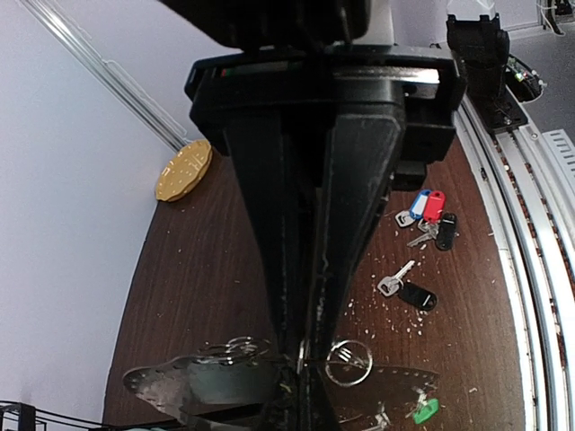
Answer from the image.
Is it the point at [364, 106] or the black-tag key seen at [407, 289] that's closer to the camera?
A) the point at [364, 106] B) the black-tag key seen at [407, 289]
A
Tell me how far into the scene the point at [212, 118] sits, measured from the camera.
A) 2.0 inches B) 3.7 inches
B
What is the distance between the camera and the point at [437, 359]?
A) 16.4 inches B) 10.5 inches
B
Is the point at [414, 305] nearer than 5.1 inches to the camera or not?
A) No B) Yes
A
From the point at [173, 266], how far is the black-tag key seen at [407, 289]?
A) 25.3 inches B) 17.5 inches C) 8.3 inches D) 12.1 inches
B
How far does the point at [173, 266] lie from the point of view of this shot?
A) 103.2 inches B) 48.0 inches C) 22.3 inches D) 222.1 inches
C
